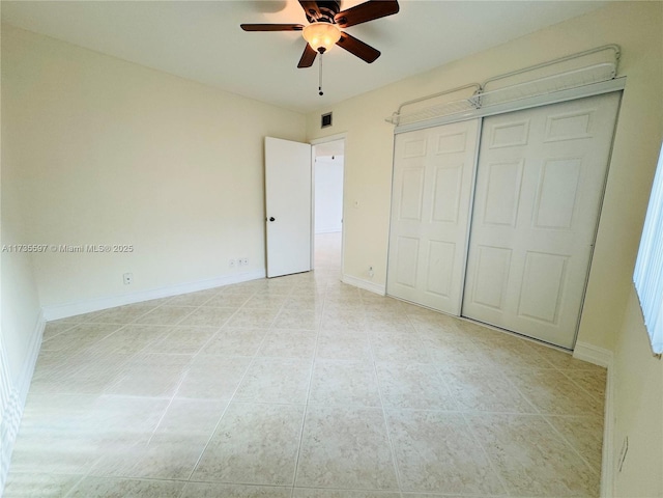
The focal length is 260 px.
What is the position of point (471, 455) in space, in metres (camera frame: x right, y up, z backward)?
(0.68, -1.01, -1.26)

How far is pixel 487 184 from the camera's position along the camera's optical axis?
246cm

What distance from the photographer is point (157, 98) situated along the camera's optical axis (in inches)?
114

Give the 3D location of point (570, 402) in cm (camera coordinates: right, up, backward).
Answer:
(148, -94, -159)

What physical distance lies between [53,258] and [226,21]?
2689 millimetres

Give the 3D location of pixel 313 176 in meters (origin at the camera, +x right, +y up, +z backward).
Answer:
(-0.30, 1.21, -4.32)

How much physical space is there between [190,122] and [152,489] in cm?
342

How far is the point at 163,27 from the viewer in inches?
83.9

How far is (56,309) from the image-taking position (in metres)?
2.54

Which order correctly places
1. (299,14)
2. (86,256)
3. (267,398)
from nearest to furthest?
(267,398) → (299,14) → (86,256)

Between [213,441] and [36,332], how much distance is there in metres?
2.02

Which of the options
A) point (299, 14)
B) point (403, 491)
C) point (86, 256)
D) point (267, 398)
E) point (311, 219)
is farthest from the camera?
point (311, 219)

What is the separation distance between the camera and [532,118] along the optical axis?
84.7 inches

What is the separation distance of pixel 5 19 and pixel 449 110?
12.7ft

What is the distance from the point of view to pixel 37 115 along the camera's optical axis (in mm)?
2301

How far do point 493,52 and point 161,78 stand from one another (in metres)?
3.41

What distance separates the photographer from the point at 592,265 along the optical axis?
195 cm

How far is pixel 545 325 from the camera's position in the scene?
2.23 m

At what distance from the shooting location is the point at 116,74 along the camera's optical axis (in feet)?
8.63

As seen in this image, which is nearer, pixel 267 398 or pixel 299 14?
pixel 267 398

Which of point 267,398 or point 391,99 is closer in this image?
point 267,398

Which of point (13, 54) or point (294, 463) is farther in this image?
point (13, 54)

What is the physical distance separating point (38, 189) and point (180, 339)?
1913 mm
